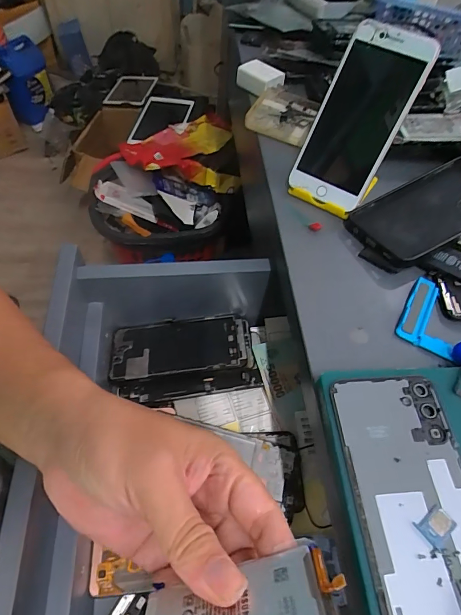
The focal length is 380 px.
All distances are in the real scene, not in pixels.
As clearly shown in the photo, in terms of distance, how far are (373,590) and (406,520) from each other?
0.041 metres

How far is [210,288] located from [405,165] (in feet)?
0.824

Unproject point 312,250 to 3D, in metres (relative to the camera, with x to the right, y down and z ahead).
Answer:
(0.078, -0.054, 0.367)

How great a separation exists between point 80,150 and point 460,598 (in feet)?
4.577

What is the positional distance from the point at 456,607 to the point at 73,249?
406mm

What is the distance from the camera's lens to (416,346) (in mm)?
303

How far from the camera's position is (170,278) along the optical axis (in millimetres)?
401

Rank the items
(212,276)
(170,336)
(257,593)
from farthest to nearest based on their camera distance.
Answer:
(170,336)
(212,276)
(257,593)

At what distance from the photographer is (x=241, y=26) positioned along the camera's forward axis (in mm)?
582

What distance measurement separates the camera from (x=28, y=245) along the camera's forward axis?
1364mm

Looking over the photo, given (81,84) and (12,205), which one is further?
(81,84)

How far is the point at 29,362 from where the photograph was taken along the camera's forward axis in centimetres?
25.3

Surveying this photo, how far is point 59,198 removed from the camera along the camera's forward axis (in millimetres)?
1407

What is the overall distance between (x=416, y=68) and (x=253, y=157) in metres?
0.594

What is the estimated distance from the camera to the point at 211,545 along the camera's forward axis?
181 millimetres

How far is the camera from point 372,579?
0.664ft

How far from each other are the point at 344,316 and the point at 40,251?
4.150 feet

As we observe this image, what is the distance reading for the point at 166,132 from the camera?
97.5 cm

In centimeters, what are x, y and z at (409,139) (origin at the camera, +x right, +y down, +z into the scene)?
(19.0, -17.9, 40.6)

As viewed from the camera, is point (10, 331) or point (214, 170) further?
point (214, 170)

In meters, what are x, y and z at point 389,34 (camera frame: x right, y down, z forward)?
(0.136, -0.233, 0.327)

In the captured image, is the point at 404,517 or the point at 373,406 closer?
the point at 404,517

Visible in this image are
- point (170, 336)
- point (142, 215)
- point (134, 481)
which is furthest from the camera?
point (142, 215)
